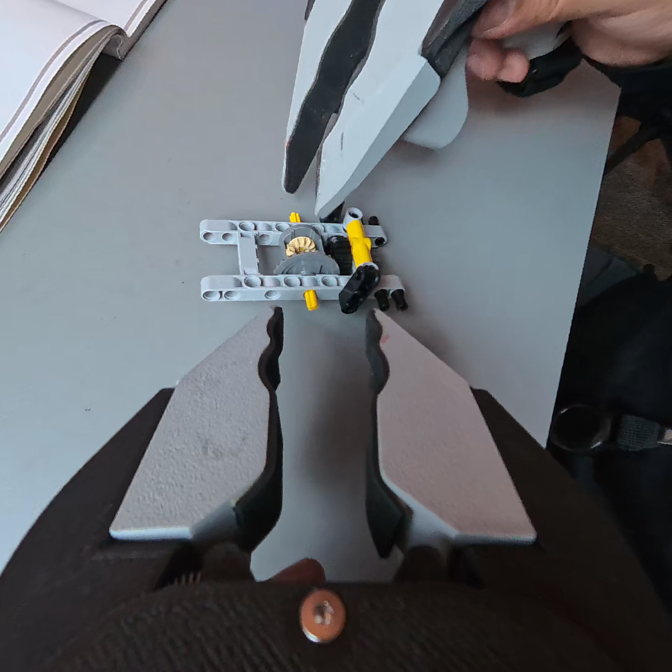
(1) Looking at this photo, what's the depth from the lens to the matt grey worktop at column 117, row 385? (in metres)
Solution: 0.151
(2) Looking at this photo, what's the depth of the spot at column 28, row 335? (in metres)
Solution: 0.152
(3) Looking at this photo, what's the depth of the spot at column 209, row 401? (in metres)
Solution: 0.088
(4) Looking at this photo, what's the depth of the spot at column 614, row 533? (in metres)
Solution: 0.063
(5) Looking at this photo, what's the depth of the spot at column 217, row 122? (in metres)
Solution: 0.206
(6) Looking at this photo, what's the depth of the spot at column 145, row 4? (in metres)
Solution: 0.220
